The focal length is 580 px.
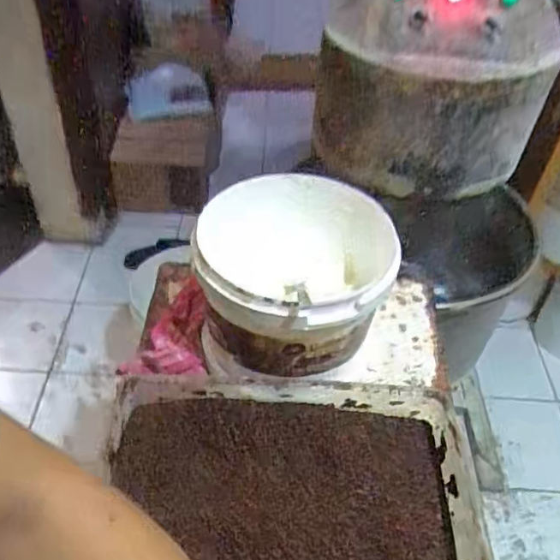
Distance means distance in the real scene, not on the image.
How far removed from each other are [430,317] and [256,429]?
0.322 metres

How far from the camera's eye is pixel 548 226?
1732 millimetres

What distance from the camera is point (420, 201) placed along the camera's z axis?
3.745 feet

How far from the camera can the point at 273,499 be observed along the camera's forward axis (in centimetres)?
56.4

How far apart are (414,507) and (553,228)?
1.374 meters

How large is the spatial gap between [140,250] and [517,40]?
55.87 inches

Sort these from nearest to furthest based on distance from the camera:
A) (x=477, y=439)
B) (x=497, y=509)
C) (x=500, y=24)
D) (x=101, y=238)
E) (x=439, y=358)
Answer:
(x=439, y=358) → (x=500, y=24) → (x=497, y=509) → (x=477, y=439) → (x=101, y=238)

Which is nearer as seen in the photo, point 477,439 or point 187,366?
point 187,366

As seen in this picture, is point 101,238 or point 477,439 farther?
point 101,238

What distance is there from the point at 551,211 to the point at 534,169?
0.166 m

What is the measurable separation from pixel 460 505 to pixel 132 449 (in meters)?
0.343

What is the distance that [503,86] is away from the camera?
0.979m

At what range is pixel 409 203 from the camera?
114.7cm

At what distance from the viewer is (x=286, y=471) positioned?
23.07 inches

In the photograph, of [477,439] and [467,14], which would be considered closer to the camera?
[467,14]

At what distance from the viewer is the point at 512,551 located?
1.408 meters

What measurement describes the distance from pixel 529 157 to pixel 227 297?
1278mm

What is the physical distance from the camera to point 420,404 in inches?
25.16

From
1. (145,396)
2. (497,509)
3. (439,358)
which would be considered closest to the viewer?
(145,396)

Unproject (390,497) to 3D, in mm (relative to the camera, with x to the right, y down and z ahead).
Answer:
(113, 224, 576)

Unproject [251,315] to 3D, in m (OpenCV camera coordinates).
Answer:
(-0.029, 0.038, 0.577)

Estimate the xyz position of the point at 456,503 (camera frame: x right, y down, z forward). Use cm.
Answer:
(17.9, 22.7, 57.3)

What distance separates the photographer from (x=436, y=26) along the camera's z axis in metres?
1.076
